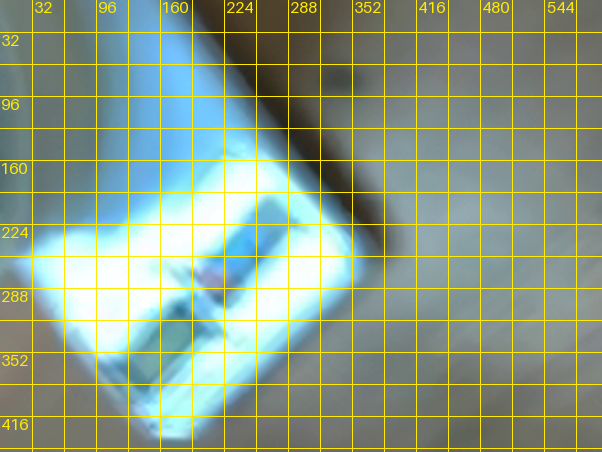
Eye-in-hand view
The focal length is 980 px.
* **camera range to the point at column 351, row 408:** 39.3cm
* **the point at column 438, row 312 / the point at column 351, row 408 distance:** 6.4cm
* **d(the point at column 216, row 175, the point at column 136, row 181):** 3.6cm
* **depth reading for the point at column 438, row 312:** 35.4cm
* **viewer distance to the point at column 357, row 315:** 37.8cm
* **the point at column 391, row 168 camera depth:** 35.0cm
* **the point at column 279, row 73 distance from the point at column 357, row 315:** 9.7cm
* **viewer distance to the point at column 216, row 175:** 37.1cm
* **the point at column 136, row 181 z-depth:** 38.7cm
